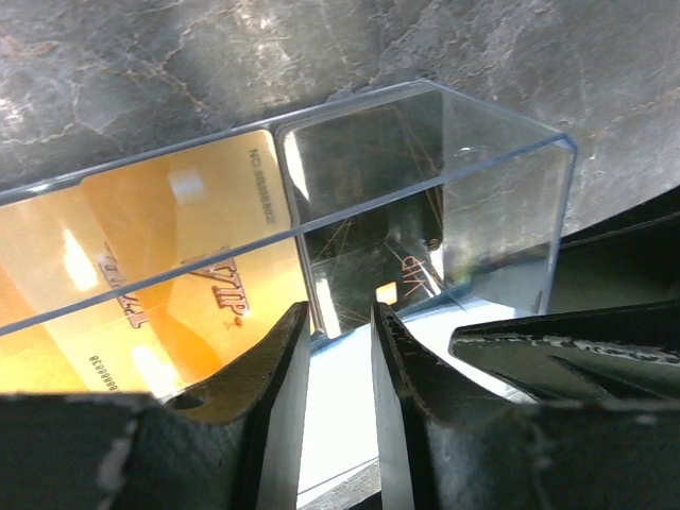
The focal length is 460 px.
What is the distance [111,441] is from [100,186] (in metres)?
0.115

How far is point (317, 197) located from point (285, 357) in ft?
0.234

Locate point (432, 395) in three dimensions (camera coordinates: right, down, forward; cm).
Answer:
(1.6, 2.4, 7.7)

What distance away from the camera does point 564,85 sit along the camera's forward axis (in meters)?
0.177

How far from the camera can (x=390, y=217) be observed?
0.170 metres

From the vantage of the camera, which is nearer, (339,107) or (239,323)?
(339,107)

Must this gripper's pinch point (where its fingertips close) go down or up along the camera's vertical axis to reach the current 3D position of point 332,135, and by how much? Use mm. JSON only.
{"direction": "up", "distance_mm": 58}

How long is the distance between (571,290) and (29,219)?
16.8cm

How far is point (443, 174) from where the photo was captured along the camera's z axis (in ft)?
0.564

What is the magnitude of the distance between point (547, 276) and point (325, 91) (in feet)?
0.310

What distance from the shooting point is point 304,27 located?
0.424ft

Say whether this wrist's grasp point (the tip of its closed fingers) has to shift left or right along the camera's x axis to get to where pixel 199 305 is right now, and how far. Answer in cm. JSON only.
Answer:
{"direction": "left", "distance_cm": 4.8}

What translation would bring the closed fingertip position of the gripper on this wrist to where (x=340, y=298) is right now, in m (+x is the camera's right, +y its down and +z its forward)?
(0.000, -0.002, 0.029)

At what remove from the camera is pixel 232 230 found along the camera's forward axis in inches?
5.89

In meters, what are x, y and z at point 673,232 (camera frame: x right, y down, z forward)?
(0.091, -0.006, 0.124)

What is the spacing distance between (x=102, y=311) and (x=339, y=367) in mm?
96

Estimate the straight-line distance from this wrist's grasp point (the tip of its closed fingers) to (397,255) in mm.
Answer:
41

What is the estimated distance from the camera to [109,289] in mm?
144

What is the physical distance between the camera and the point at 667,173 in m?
0.233

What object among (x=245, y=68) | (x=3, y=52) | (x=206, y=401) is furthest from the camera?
(x=245, y=68)

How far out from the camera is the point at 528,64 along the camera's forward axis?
0.542ft

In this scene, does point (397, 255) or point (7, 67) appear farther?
point (397, 255)

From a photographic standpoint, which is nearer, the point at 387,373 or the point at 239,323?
the point at 387,373

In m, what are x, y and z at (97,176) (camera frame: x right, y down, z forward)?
(-0.068, -0.022, 0.128)

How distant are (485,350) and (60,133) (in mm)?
137

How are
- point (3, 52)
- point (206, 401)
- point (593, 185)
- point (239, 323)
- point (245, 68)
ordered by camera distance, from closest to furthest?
point (206, 401), point (3, 52), point (245, 68), point (239, 323), point (593, 185)

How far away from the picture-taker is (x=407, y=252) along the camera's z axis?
0.591 ft
